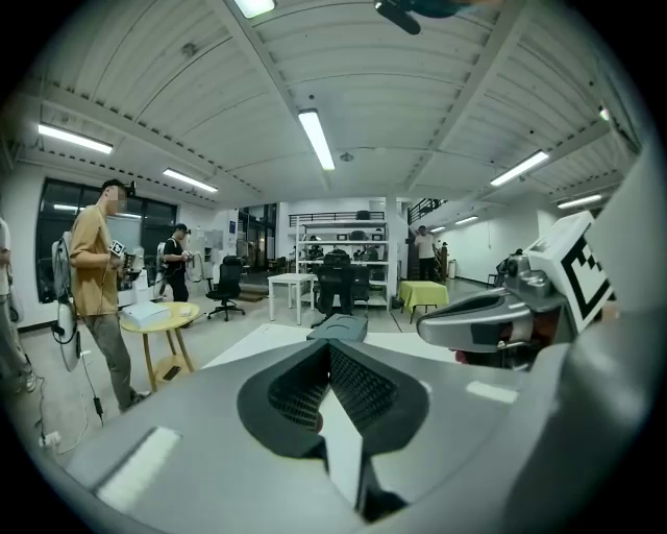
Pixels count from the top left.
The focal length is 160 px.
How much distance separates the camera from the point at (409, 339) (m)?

0.56 m

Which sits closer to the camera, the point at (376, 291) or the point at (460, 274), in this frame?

the point at (376, 291)

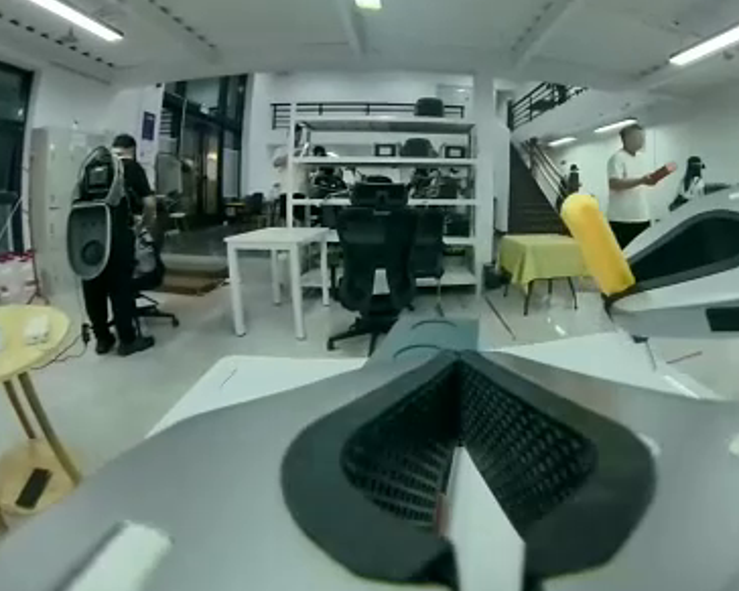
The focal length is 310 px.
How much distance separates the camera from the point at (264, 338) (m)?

2.55 m

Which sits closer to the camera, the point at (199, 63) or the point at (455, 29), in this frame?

the point at (455, 29)

